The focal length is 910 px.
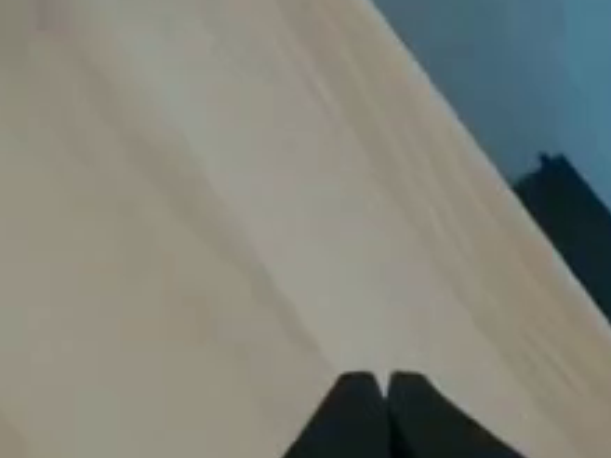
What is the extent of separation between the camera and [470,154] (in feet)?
1.043

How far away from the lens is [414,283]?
0.299 m

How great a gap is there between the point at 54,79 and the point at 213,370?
0.118m

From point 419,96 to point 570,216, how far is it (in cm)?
58.7

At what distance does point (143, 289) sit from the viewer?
0.951ft

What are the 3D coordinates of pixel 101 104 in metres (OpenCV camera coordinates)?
(-0.071, -0.043, 0.314)

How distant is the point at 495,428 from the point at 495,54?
1.324m

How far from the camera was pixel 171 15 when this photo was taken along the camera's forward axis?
0.331 m

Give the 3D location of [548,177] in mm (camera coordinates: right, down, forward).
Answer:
(240, -50, 899)

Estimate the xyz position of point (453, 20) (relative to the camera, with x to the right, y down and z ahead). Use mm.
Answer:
(250, -352, 1552)

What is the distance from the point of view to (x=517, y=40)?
1.549 m

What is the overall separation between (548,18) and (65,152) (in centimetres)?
140.2

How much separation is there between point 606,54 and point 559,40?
84 mm

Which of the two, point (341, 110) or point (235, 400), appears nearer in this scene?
point (235, 400)

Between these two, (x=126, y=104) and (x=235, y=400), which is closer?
(x=235, y=400)

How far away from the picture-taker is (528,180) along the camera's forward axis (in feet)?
2.960

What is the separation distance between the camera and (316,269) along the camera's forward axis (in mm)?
298

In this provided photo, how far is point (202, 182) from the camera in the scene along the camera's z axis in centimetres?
30.6

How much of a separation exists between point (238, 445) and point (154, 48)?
0.144m

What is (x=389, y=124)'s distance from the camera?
321 millimetres

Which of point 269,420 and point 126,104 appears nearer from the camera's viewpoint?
point 269,420
